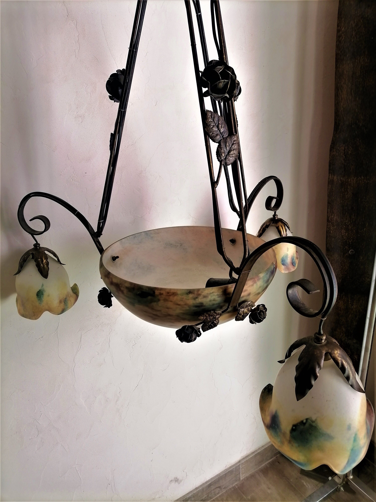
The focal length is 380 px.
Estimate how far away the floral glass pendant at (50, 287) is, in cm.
81.0
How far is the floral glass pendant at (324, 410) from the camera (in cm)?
48.1
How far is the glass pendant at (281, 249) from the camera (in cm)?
102.8
